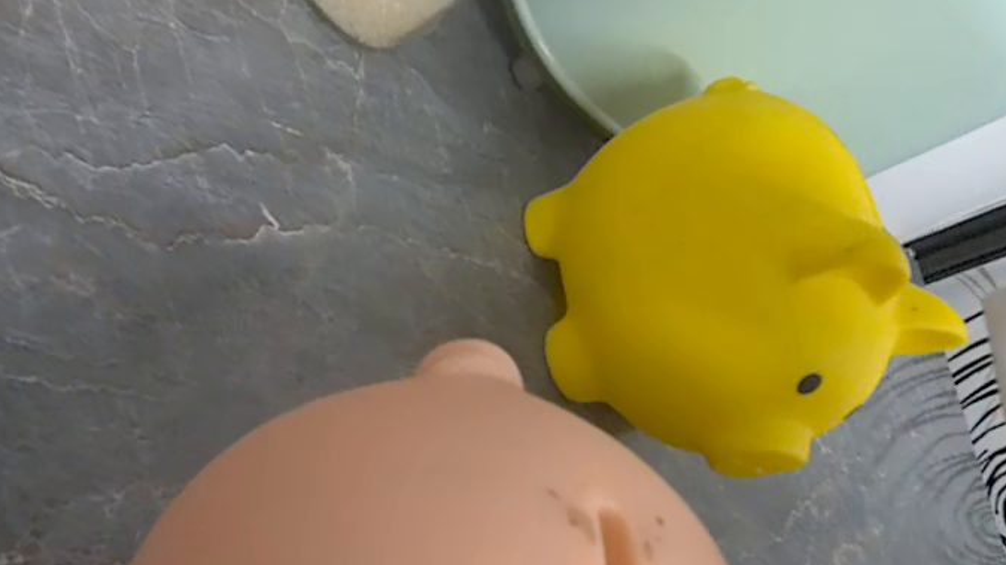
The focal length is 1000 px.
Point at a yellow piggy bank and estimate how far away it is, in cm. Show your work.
Location: (738, 322)
Opposite edges: (608, 143), (826, 431)
Apparent span = √((826 - 608)² + (431 - 143)²) = 361 px
Real span ≈ 10.8 cm
Depth = focal length × real span / apparent span = 1000 × 10.8 / 361 = 29.9 cm
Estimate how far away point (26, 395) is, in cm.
19.5
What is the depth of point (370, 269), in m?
0.287
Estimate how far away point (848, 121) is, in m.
0.405
